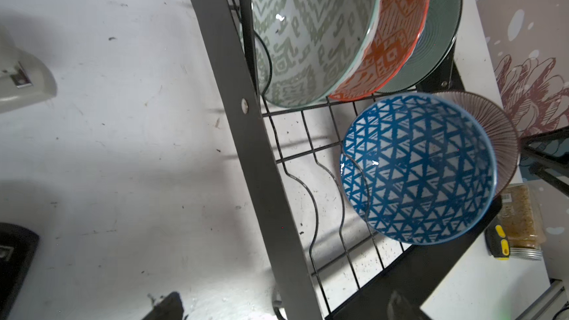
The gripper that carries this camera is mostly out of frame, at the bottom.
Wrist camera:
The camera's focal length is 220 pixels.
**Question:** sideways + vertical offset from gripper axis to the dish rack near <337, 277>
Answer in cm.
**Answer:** right 5.2 centimetres / down 8.9 centimetres

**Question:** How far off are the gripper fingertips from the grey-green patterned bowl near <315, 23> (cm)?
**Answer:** 18.4 centimetres

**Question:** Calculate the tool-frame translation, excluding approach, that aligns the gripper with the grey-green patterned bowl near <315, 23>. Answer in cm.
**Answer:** right 2.7 centimetres / up 11.0 centimetres

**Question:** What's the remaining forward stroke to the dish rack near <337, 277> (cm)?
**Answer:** 8.6 centimetres

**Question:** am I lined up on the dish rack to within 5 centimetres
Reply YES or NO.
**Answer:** NO

